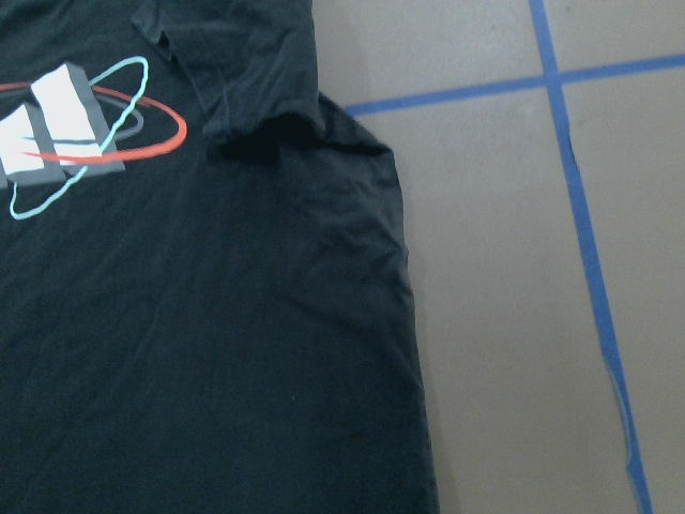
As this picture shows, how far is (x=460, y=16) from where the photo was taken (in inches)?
14.69

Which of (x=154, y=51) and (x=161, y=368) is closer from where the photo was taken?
(x=161, y=368)

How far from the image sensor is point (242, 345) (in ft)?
1.083

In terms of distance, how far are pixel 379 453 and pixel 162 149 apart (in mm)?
272

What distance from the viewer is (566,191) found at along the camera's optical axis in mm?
323

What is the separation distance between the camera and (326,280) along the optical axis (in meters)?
0.331

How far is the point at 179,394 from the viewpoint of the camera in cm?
32.8

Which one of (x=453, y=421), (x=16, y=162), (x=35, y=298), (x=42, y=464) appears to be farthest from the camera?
(x=16, y=162)

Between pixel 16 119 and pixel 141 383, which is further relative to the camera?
pixel 16 119

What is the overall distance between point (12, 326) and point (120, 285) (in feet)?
0.290

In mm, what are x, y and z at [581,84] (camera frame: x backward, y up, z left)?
(-341, 118, -164)

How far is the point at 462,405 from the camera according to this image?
29.9 centimetres

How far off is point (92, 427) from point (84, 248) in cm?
13.0

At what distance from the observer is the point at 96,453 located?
327mm

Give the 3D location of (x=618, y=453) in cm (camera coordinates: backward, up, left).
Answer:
(-27.7, -11.1, -15.4)

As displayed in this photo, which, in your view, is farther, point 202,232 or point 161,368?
point 202,232

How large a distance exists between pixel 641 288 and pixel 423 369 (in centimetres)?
14.1

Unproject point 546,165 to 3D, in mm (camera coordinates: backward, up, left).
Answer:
(-330, 60, -135)

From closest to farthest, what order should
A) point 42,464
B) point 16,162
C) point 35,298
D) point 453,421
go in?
point 453,421 → point 42,464 → point 35,298 → point 16,162

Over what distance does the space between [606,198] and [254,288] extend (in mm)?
238

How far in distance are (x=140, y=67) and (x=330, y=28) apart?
0.523 feet

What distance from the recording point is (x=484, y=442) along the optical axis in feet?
0.954

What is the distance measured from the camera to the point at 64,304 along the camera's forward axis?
0.362 m
